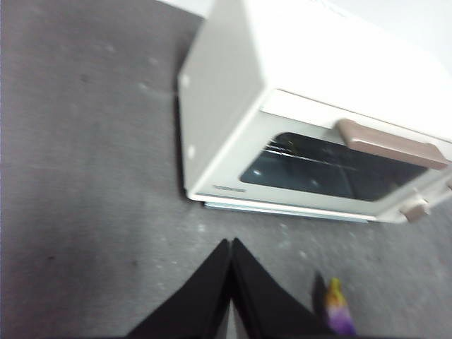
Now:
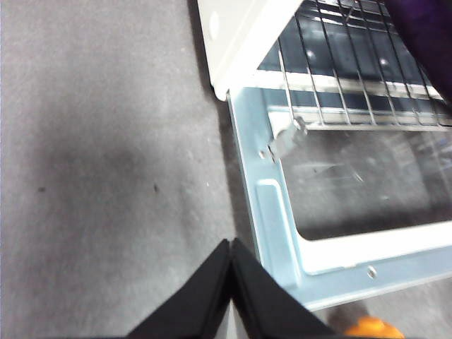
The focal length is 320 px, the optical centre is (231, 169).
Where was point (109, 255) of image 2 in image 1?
[93, 311]
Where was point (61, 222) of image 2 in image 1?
[61, 283]
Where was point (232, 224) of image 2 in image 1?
hidden
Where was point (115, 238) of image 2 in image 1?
[99, 299]
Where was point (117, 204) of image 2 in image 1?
[104, 273]
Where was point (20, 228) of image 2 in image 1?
[31, 285]
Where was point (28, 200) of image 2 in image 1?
[40, 265]
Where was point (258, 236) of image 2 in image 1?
hidden
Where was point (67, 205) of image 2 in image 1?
[67, 271]
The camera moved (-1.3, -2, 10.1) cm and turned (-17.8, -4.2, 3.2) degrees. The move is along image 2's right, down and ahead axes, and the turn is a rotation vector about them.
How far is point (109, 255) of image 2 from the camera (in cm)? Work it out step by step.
In image 1: (93, 311)
Lens distortion: small
Corrected for the turn = (93, 311) rotated by (17.8, 4.2, -3.2) degrees = (135, 207)
Parallax in y = 207 - 255 = -48 px
Pixels from centre = 207 - 169 = 38 px
Depth = (focal length * move down - pixels from centre * move ahead) / parallax = (320 * (-2) - 38 * 10.1) / (-48) = (-640 - 383.8) / (-48) = -1023.8 / (-48) = 21.3 cm
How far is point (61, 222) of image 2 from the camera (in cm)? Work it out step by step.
In image 1: (61, 283)
Lens distortion: small
Corrected for the turn = (61, 283) rotated by (17.8, 4.2, -3.2) degrees = (102, 185)
Parallax in x = 102 - 61 = 41 px
Pixels from centre = 102 - 231 = -129 px
Depth = (focal length * move right - pixels from centre * move ahead) / parallax = (320 * (-1.3) - (-129) * 10.1) / 41 = (-416 - (-1302.9)) / 41 = 886.9 / 41 = 21.6 cm
